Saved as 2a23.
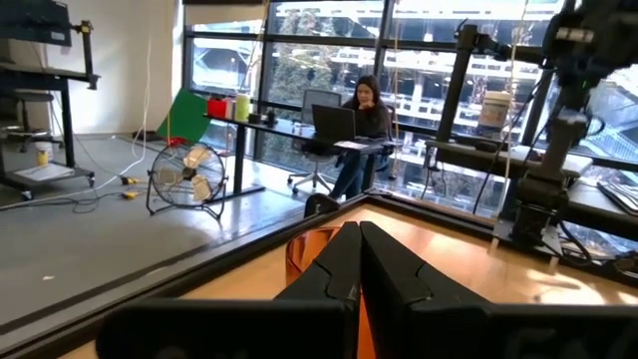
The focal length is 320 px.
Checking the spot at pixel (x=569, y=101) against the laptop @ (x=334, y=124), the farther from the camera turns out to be the laptop @ (x=334, y=124).
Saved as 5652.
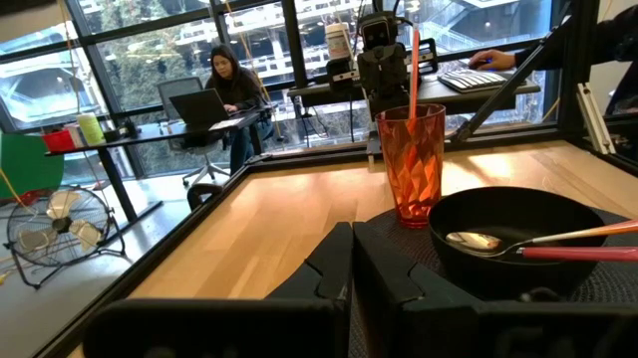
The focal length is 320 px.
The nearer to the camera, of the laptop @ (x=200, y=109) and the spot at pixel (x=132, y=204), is the laptop @ (x=200, y=109).
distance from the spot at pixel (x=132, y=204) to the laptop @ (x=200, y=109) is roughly 1.24 m
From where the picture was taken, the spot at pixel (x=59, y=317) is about 1.69 m away.
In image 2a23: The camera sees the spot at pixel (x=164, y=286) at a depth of 0.37 m.
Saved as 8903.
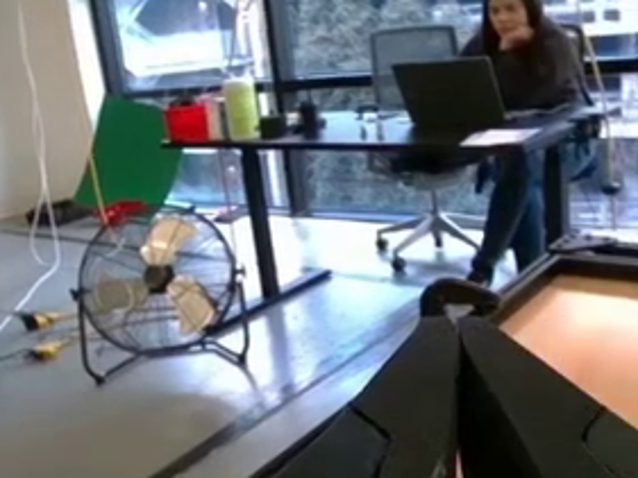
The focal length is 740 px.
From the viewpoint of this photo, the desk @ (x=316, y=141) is 2.37 m away.
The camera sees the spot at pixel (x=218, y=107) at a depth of 2.65 m.
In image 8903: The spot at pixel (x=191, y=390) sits 2.44 m from the camera.
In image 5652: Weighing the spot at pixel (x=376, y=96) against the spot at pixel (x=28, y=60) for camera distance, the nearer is the spot at pixel (x=376, y=96).
